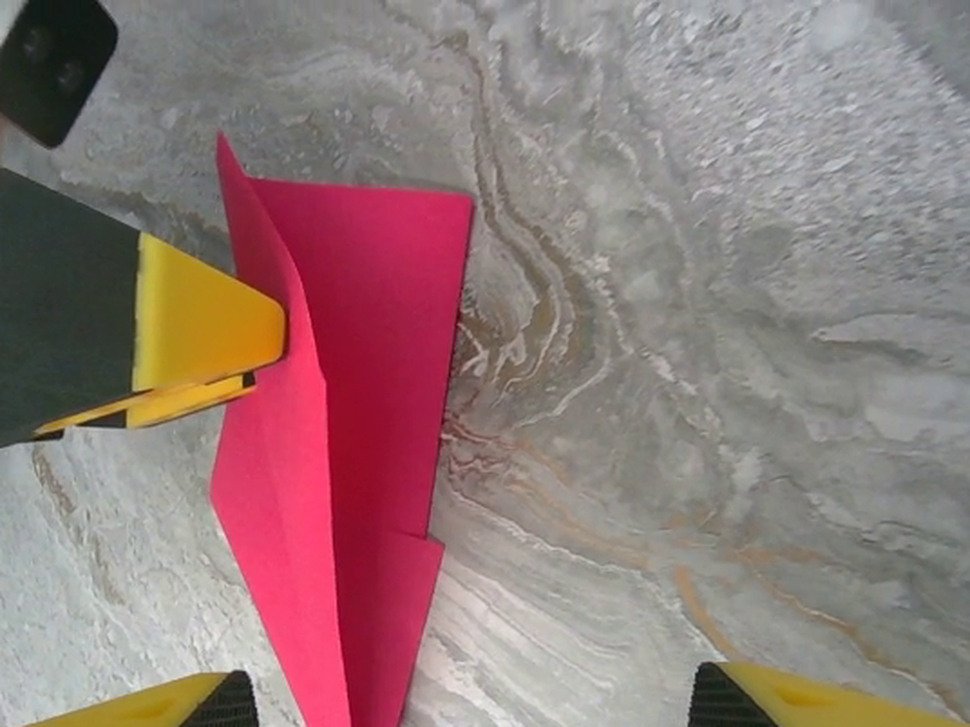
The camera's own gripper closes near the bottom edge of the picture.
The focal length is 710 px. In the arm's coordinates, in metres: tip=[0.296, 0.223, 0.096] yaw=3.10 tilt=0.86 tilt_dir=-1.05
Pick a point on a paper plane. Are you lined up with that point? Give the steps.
Paper plane: pixel (346, 454)
Where the gripper would land if it went straight down: (662, 664)
Gap right in the image ≈ -0.087 m
Gap up in the image ≈ 0.058 m
Image right, in the arm's axes = (cos(yaw), sin(yaw)) = (cos(3.10), sin(3.10)) = (-0.999, 0.042)
Image up, in the arm's axes = (-sin(yaw), cos(yaw)) = (-0.042, -0.999)
Move = gap right × image right + gap up × image up = -0.087 × (-0.999, 0.042) + 0.058 × (-0.042, -0.999) = (0.084, -0.062) m
Target = tip + move = (0.296, 0.223) + (0.084, -0.062) = (0.380, 0.161) m
Length of the move = √(0.084² + (-0.062)²) = 0.104 m
Lined up (within 0.02 m)? 0.104 ≥ 0.02, so no
